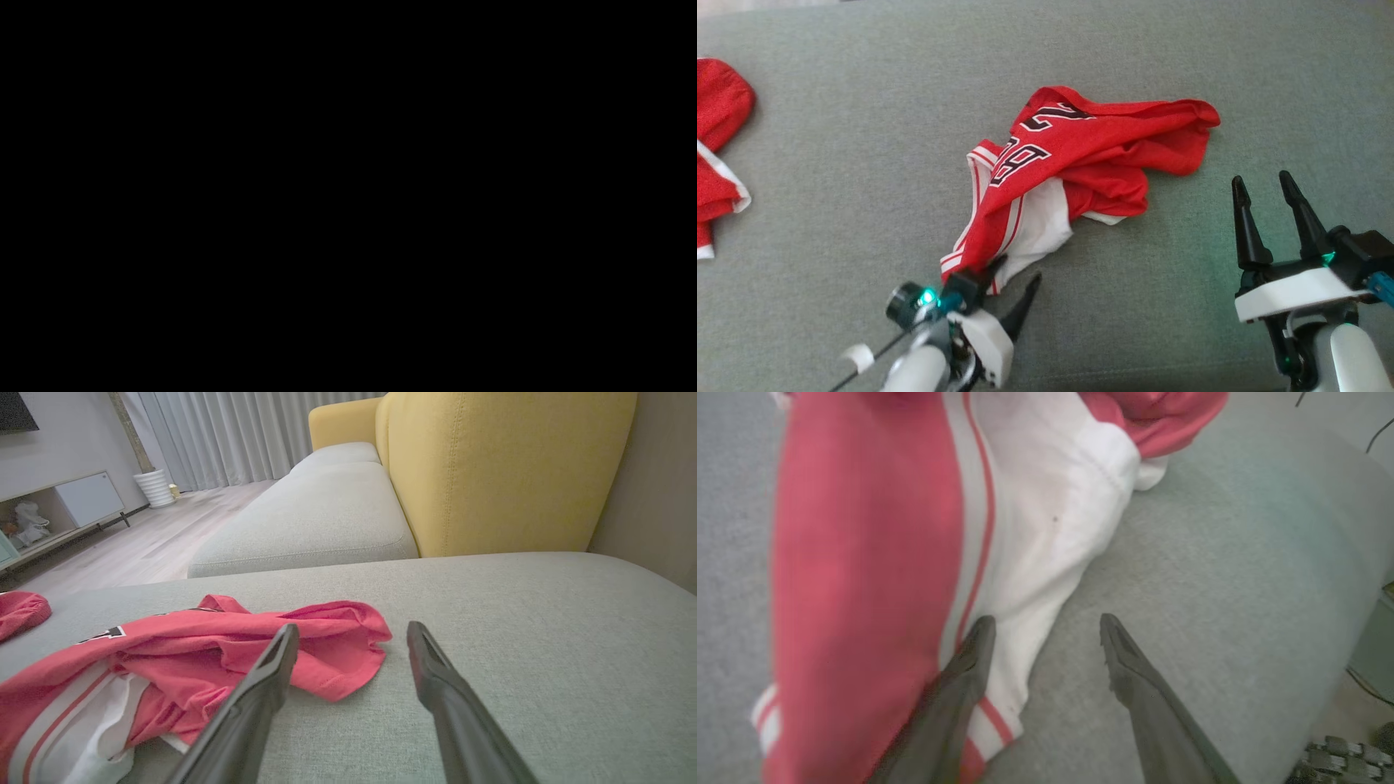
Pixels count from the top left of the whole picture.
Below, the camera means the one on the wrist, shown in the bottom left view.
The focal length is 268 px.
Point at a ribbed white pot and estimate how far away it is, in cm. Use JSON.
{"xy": [155, 487], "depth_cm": 289.3}
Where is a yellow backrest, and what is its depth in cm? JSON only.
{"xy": [506, 469], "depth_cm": 42.8}
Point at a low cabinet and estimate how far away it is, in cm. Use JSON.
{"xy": [66, 512], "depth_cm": 191.2}
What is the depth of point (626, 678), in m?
0.206
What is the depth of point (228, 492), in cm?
325.3
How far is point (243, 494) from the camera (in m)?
2.966
